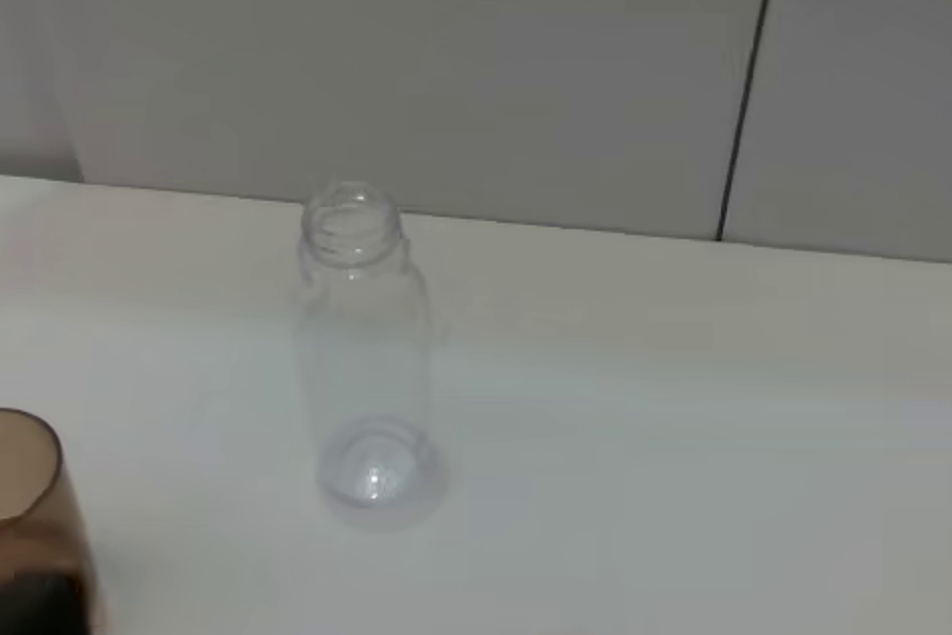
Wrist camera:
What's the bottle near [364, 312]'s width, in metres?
~0.057 metres
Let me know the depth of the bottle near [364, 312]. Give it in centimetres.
~50.3 centimetres
